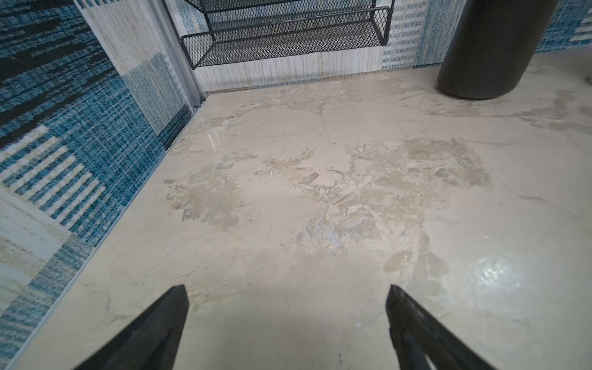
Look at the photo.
(1) What distance is there between the spot at pixel (447, 182) and the spot at pixel (51, 190) in centimetres? Reply in plain English.
Solution: Going straight from the spot at pixel (447, 182) to the spot at pixel (51, 190) covers 45.5 centimetres.
(2) Along the viewing direction, how far away is the spot at pixel (131, 205) in centimetres? Reply in plain English.
Solution: The camera's distance to the spot at pixel (131, 205) comes out to 27.2 centimetres.
(3) If I'm looking through this camera, how far away is the spot at pixel (51, 236) in centimetres? Reply in plain English.
Solution: Looking through the camera, the spot at pixel (51, 236) is about 24.9 centimetres away.
(4) Looking at this photo, what's the depth of the spot at pixel (51, 190) in centimetres? Reply in plain English.
Solution: The camera sees the spot at pixel (51, 190) at a depth of 25.1 centimetres.
(5) I'm checking: the spot at pixel (335, 211) further than 32 centimetres from the camera?
Solution: No.
